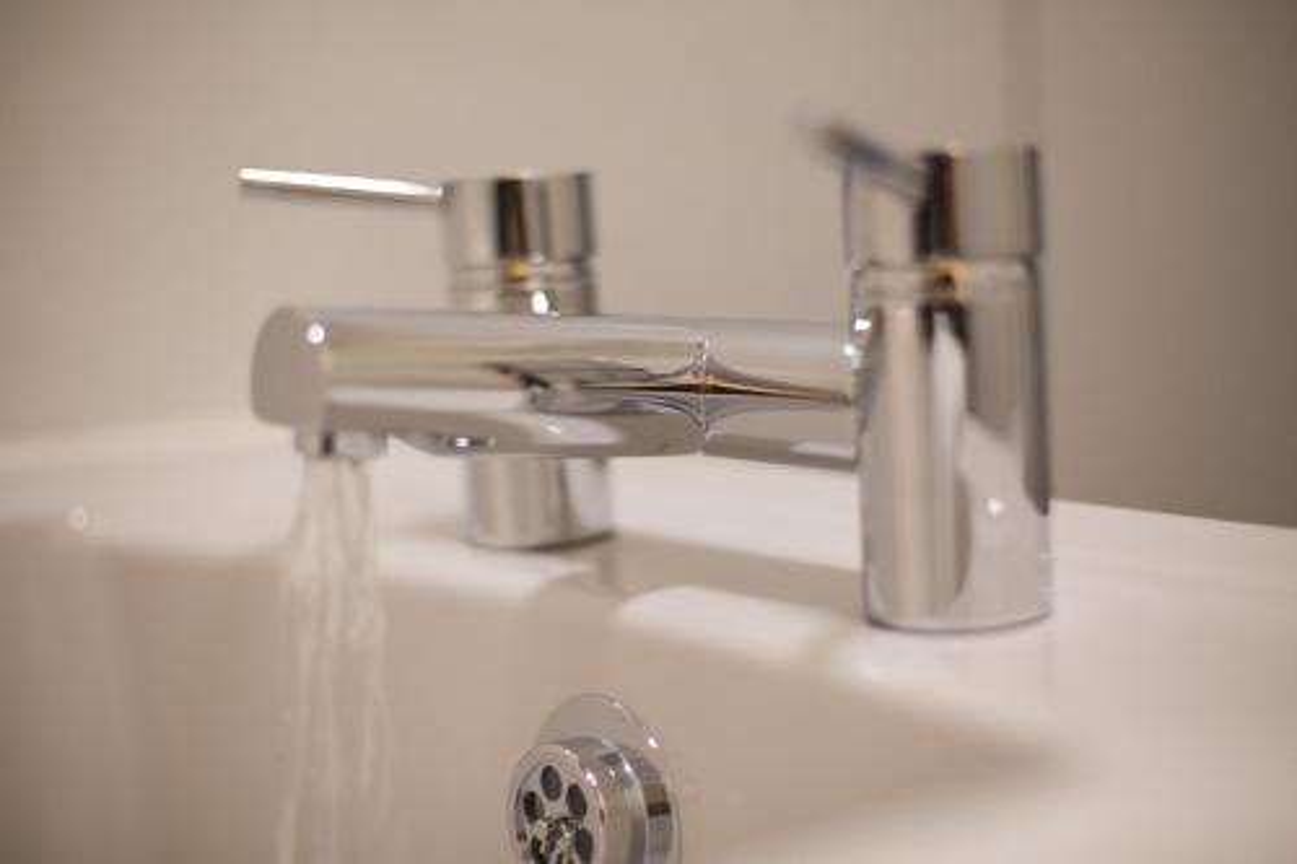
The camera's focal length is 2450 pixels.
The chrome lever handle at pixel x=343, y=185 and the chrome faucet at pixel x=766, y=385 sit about 13.7 centimetres from each other.
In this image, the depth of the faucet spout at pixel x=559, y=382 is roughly 64.5 centimetres.
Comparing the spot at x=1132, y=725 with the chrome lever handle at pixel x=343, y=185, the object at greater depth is the chrome lever handle at pixel x=343, y=185.
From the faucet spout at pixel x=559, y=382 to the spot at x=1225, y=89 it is 25.9 centimetres.
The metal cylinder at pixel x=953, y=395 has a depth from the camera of 62.0 centimetres.
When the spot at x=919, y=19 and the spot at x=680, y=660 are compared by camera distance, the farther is the spot at x=919, y=19.
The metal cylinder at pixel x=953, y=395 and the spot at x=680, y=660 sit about 11.3 centimetres from each other.
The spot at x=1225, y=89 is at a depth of 77.1 centimetres.
